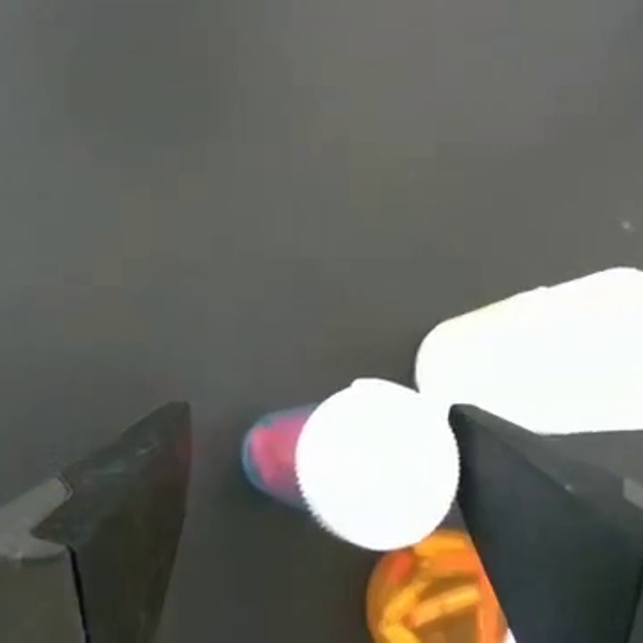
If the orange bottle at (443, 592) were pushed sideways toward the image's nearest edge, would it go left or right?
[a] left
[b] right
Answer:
[b] right
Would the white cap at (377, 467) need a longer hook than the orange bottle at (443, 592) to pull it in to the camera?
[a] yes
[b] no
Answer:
[b] no
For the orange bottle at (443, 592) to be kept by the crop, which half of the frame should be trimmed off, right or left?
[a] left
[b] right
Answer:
[a] left
